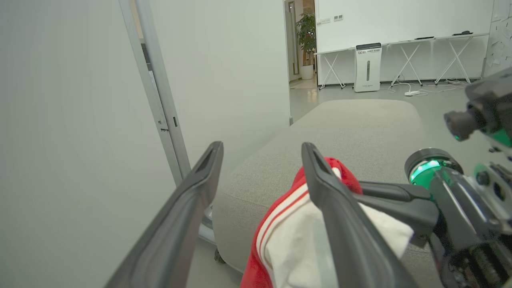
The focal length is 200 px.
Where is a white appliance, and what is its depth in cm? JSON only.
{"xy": [369, 51], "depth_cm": 287.4}
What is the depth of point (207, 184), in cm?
8.1
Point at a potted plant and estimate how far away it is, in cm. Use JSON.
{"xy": [306, 26], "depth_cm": 410.7}
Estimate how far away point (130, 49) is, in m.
0.54
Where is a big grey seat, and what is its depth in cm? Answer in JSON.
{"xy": [365, 132], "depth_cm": 66.5}
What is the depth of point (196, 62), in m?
0.73
